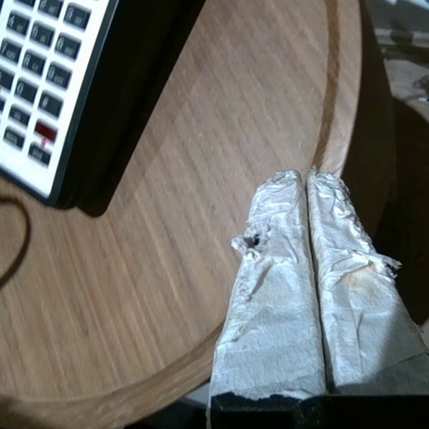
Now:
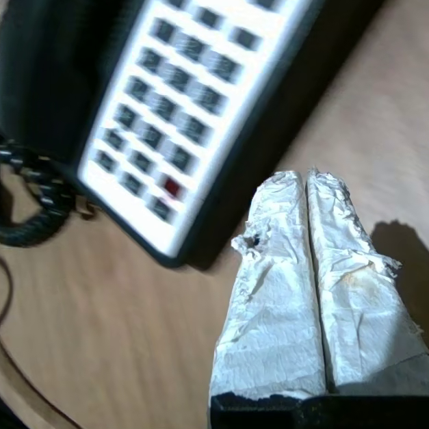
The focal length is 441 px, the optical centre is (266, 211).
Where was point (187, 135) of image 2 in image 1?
[54, 82]
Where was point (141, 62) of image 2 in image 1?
[11, 26]
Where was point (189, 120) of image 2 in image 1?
[53, 68]
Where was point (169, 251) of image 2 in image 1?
[51, 193]
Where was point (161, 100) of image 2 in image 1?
[30, 58]
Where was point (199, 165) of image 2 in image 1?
[64, 106]
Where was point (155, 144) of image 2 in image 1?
[33, 99]
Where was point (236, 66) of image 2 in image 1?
[85, 15]
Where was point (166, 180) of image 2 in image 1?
[38, 125]
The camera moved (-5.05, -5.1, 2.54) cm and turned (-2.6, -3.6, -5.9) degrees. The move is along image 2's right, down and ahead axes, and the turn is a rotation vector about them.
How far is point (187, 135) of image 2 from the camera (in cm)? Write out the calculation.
Match in image 1: (54, 82)
Lens distortion: small
With the camera's turn undone = (54, 82) rotated by (2.6, 3.6, 5.9) degrees = (99, 44)
Shift in y = 44 − 135 = -91 px
Pixels from centre = 44 − 211 = -167 px
Depth = (focal length × move down − pixels from centre × move ahead) ÷ shift = (441 × (-5.1) − (-167) × 2.54) ÷ (-91) = (-2249.1 − (-424.18)) ÷ (-91) = -1824.92 ÷ (-91) = 20.1 cm
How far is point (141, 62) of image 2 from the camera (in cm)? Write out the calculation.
Match in image 1: (11, 26)
Lens distortion: small
With the camera's turn undone = (11, 26) rotated by (2.6, 3.6, 5.9) degrees = (63, -15)
Shift in x = 63 − 141 = -78 px
Pixels from centre = 63 − 266 = -203 px
Depth = (focal length × move right − pixels from centre × move ahead) ÷ shift = (441 × (-5.05) − (-203) × 2.54) ÷ (-78) = (-2227.05 − (-515.62)) ÷ (-78) = -1711.43 ÷ (-78) = 21.9 cm
